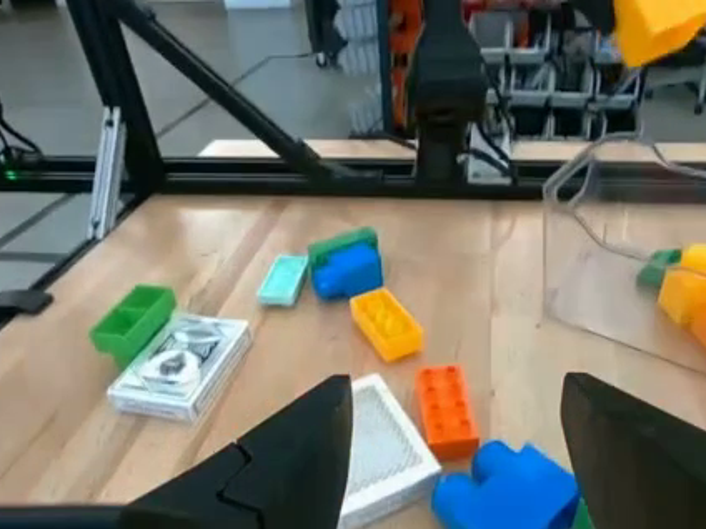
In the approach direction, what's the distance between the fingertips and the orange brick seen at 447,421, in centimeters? about 19.3 cm
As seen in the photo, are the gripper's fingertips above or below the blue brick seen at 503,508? above
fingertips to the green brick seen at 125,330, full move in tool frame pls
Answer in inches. left: 9.0 in, down: 4.4 in, forward: 11.2 in
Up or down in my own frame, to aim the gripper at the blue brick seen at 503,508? down
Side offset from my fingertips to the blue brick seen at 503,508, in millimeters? right: 40 mm
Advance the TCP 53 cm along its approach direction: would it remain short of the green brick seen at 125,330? no
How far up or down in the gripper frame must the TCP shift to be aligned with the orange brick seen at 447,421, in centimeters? down: 13.3 cm
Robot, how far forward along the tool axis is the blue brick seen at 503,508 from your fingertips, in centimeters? about 12.3 cm
